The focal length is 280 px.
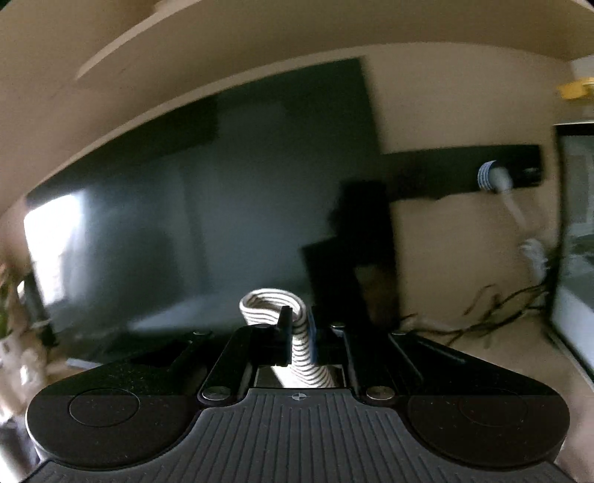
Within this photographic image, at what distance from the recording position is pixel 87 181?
0.36 metres

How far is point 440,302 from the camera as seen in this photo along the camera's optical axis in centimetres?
49.9

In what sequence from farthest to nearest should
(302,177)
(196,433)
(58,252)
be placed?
(58,252) → (302,177) → (196,433)

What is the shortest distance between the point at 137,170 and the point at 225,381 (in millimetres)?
377

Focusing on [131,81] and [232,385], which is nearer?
[232,385]

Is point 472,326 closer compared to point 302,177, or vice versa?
point 302,177

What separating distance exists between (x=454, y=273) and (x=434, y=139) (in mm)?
258

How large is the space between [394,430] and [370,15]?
19.21 inches

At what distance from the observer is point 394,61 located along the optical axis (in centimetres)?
40.2

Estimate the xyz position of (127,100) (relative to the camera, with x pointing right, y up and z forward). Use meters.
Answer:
(-0.341, 0.292, 0.425)

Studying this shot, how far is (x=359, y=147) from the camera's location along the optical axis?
0.29 m

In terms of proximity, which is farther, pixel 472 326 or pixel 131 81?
pixel 472 326

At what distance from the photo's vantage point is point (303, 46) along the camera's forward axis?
39.7cm

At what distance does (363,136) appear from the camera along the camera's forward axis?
287mm

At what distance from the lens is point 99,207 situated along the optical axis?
366 mm

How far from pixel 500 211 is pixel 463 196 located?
0.09 metres

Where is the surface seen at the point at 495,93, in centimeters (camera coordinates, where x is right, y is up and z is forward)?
(38.3, 29.4, 37.4)

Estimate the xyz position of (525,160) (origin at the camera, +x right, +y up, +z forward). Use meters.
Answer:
(0.449, 0.168, 0.391)

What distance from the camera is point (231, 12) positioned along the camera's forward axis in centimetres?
27.2

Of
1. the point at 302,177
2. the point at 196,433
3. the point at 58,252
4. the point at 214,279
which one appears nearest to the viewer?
the point at 196,433

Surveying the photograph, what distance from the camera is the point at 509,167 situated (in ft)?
1.32

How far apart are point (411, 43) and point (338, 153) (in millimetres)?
334

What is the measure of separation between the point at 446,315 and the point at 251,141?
48.4 centimetres
